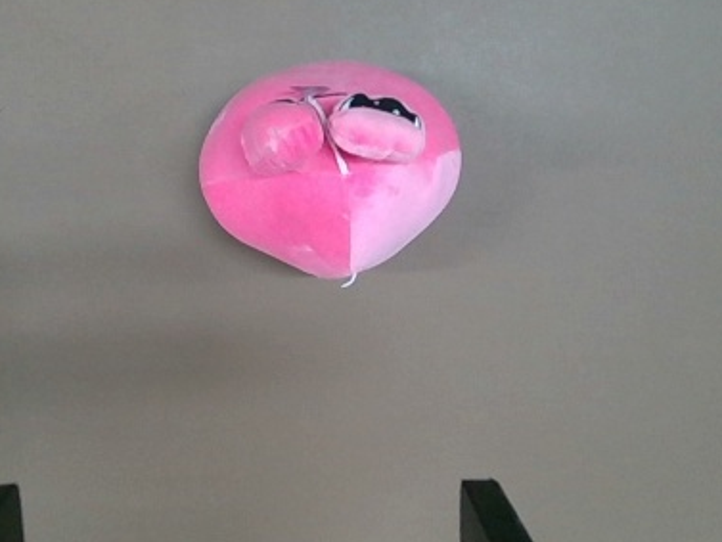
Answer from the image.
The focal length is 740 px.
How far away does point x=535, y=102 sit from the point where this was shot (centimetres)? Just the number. 61
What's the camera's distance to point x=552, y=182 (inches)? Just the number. 24
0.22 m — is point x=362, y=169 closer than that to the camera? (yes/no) No
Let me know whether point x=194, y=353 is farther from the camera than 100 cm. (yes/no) No
